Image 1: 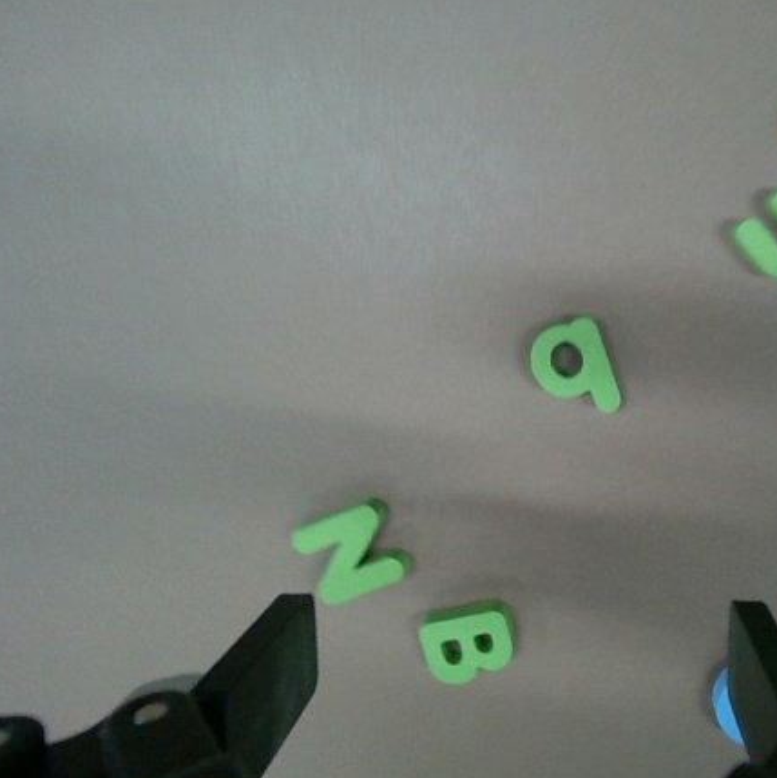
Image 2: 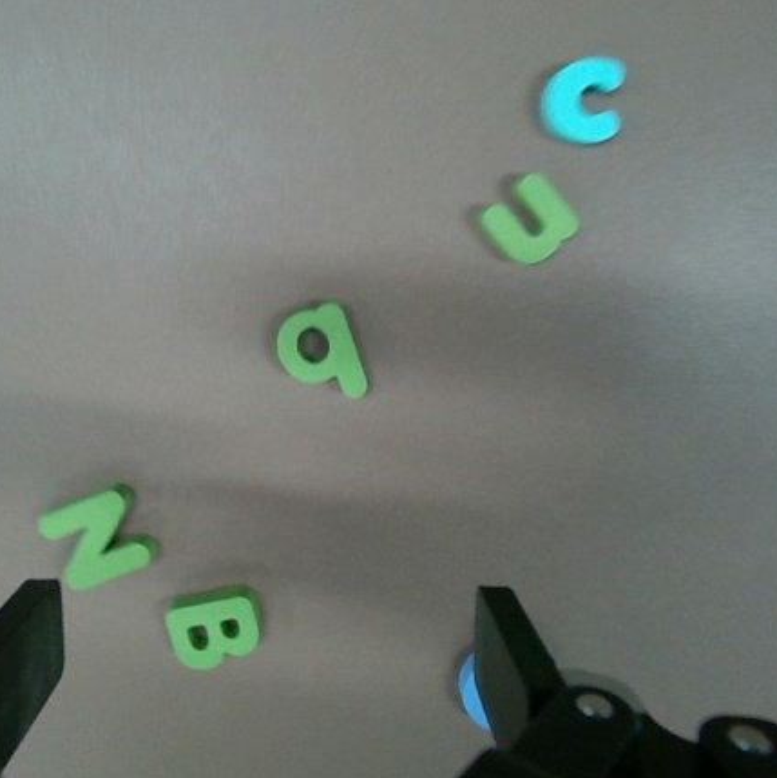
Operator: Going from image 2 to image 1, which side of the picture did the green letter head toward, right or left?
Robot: right
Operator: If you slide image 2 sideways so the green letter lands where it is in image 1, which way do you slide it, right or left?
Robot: right
